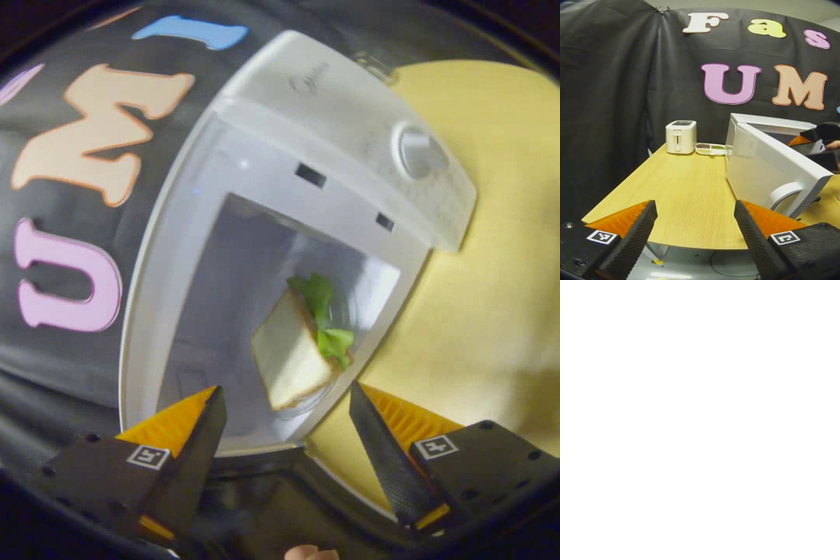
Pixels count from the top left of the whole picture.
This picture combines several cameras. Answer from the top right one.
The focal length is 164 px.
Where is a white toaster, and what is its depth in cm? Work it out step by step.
Location: (681, 136)
Endpoints: (665, 137), (696, 137)
Size in pixels = 696 − 665 = 31 px
True size ≈ 13.5 cm
Distance from the camera = focal length × true size / size in pixels = 164 × 13.5 / 31 = 71.4 cm
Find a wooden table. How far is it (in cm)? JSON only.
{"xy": [686, 197], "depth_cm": 43.3}
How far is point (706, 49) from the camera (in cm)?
73.3
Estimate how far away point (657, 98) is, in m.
0.858
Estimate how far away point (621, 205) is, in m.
0.362
